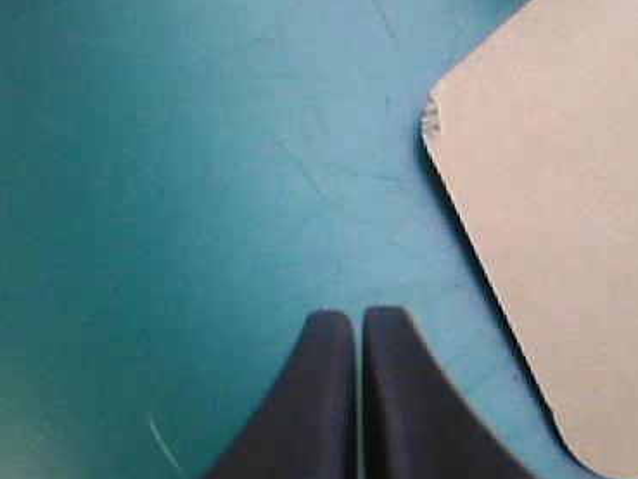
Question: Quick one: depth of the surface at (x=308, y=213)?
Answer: 0.258 m.

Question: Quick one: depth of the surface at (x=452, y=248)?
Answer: 0.257 m.

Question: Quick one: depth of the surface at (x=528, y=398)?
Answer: 0.250 m.

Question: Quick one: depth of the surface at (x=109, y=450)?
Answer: 0.247 m.

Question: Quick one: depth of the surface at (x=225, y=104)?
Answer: 0.263 m.

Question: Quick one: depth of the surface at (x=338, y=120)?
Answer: 0.263 m.

